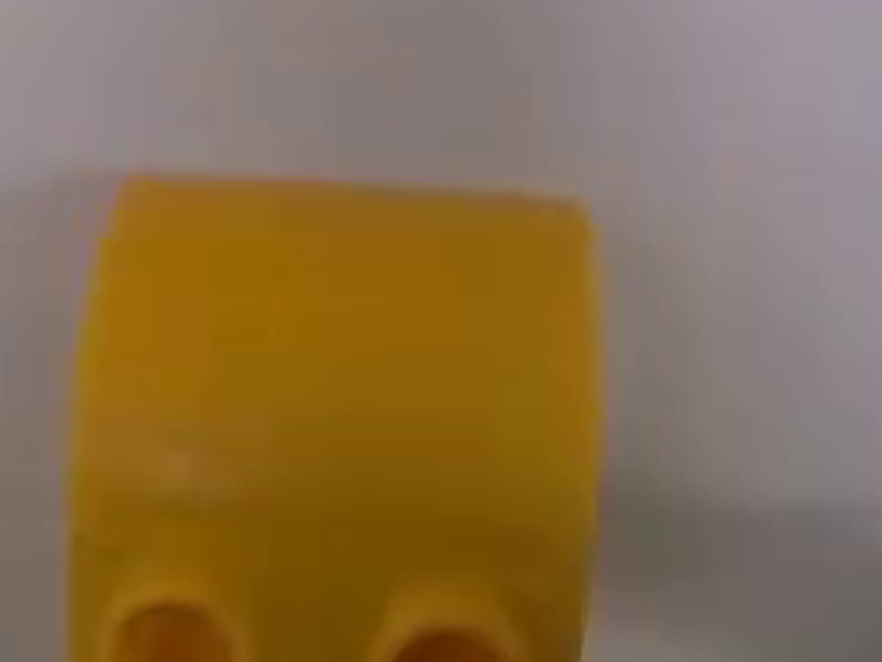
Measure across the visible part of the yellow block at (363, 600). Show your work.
Actual size: about 3.0 cm
Edges: (68, 600), (586, 600)
Apparent size = 586 - 68 = 518 px
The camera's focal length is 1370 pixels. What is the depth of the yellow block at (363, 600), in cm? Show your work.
Depth = focal length * actual size / apparent size = 1370 * 3.0 / 518 = 7.9 cm
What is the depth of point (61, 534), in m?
0.106
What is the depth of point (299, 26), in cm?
9.6
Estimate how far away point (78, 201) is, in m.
0.101
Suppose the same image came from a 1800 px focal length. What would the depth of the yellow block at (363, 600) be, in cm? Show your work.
Depth = focal length * actual size / apparent size = 1800 * 3.0 / 518 = 10.4 cm
